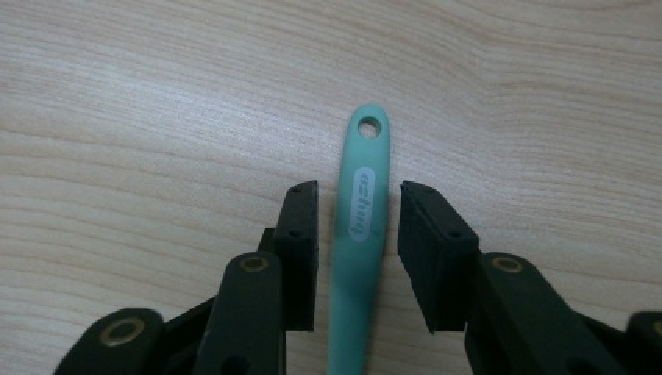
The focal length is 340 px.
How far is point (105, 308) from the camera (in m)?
0.123
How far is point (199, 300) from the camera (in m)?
0.122
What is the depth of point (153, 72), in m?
0.126
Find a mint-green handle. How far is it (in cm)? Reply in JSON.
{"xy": [361, 203], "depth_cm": 11.6}
